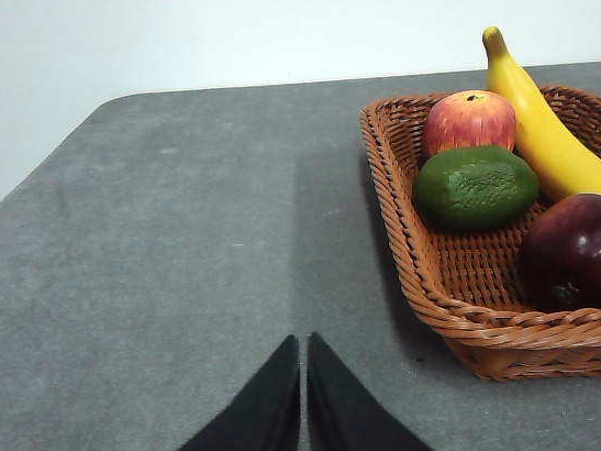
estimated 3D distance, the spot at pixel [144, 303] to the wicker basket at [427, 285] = 18.9 centimeters.
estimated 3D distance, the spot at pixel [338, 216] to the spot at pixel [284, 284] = 9.3 centimeters.
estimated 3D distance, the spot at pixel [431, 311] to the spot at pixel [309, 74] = 55.4 centimeters.
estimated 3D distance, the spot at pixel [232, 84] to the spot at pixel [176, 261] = 41.3 centimeters.
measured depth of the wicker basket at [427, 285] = 22.3 centimeters.
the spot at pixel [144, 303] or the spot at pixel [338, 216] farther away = The spot at pixel [338, 216].
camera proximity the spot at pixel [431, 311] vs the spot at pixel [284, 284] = The spot at pixel [431, 311].
